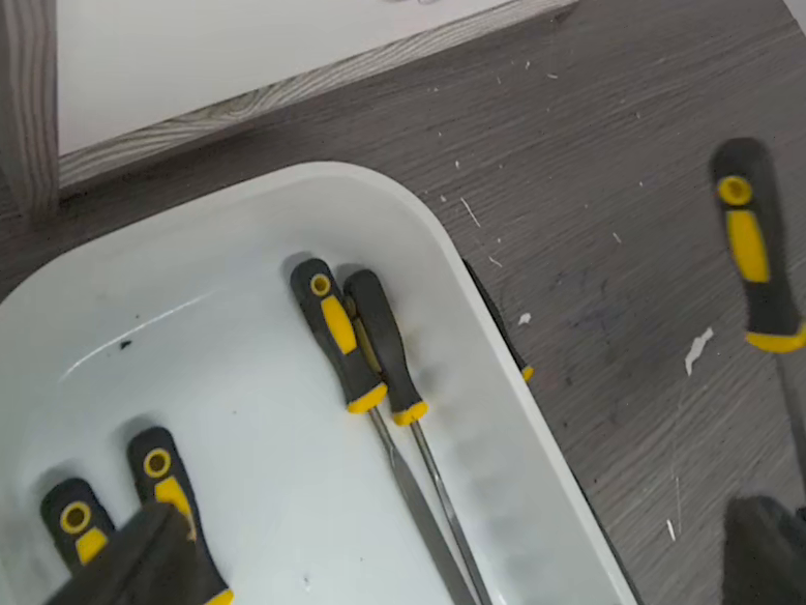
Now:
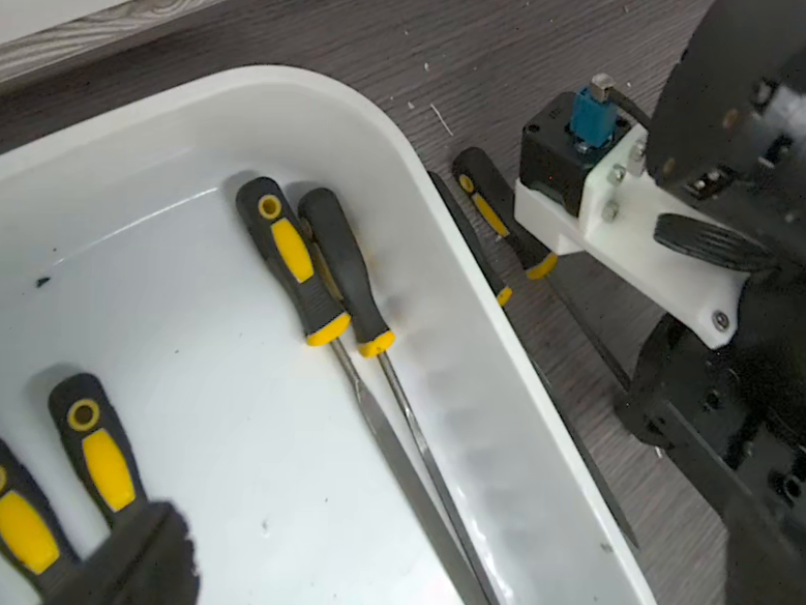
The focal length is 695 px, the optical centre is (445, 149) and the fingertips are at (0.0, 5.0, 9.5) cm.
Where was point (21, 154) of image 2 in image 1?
[125, 233]
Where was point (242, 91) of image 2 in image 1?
[303, 183]
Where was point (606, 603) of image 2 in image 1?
out of view
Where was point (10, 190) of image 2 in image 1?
[110, 263]
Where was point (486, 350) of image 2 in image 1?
[510, 421]
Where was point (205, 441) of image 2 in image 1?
[259, 495]
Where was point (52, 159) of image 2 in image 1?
[146, 238]
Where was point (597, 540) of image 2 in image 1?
[610, 601]
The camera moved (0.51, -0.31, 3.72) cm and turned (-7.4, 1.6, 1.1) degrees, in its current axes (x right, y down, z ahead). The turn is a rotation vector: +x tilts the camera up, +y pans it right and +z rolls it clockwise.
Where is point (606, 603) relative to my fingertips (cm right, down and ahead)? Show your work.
Same point in image 1: out of view, so can't triangulate
Depth: about 22.3 cm
Right of the camera: about 5.2 cm
Down from the camera: about 13.7 cm
Offset = (right, down, depth) - fingertips = (5.2, 13.7, 22.3) - (0.0, 5.0, 9.5) = (5.2, 8.7, 12.8) cm
Between the fingers? no
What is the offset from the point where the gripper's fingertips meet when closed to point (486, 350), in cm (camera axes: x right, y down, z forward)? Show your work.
Same point in image 1: (510, 421)
Lens distortion: small, but non-square pixels can throw off triangulation
Depth: about 22.2 cm
Right of the camera: about 1.3 cm
Down from the camera: about 6.0 cm
Offset = (right, down, depth) - fingertips = (1.3, 6.0, 22.2) - (0.0, 5.0, 9.5) = (1.3, 1.0, 12.7) cm
Between the fingers? no
